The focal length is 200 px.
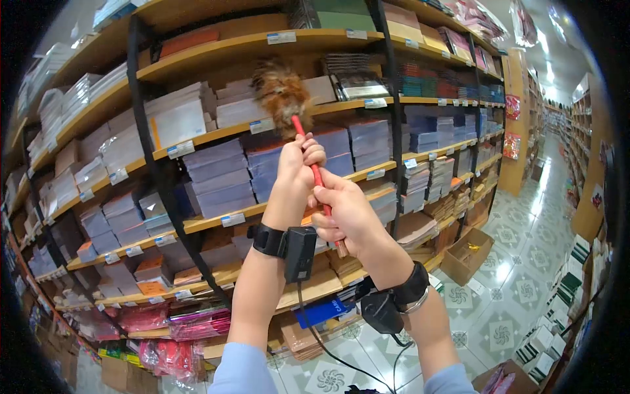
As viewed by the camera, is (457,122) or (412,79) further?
(457,122)

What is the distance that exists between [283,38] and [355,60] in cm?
36.3

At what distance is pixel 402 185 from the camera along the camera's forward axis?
2.836 feet

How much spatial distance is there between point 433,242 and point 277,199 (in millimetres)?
1880

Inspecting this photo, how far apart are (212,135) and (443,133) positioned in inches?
44.12

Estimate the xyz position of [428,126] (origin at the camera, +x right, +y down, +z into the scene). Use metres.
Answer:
(0.611, -0.357, 0.881)

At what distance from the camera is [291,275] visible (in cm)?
23.3

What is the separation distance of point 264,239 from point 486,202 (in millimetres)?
2833

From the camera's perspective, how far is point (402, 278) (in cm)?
19.9

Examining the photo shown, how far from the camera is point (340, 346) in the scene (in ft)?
3.87

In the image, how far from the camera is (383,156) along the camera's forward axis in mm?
809

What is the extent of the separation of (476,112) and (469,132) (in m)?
0.17

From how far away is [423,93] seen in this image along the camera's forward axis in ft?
2.71

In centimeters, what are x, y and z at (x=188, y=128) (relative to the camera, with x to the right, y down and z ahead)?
(-38.1, -20.8, 52.6)

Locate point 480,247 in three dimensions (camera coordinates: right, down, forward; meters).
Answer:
(1.778, 0.548, 1.499)

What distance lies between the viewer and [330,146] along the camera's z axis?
982 millimetres

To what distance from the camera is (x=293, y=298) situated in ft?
3.17

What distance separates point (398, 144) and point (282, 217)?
0.70 metres

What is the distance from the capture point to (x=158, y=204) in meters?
0.54
